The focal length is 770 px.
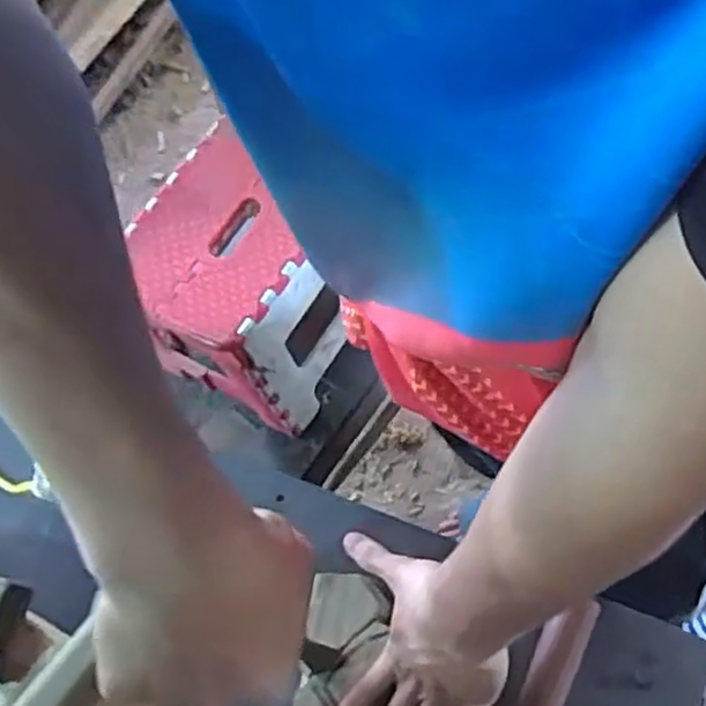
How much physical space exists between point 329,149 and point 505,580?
0.198m

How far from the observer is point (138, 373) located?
0.293 m

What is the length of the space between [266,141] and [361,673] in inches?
14.20

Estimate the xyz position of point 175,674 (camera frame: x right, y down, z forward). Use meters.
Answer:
(-0.065, 0.126, 0.310)

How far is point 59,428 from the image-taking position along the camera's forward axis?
0.277 meters

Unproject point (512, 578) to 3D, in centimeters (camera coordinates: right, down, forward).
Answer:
(7.0, 9.7, 31.5)

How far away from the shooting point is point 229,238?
88.8 centimetres

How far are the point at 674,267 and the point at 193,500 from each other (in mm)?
185

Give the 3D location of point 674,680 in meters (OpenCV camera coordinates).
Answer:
(0.227, 0.230, 0.494)

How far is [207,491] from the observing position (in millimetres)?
291

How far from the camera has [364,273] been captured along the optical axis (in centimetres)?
38.9

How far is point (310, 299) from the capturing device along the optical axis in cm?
88.6

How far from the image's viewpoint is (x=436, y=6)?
207 millimetres

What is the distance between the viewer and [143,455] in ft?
0.928

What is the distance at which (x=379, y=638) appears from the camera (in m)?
0.534

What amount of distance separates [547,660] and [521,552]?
0.261 m
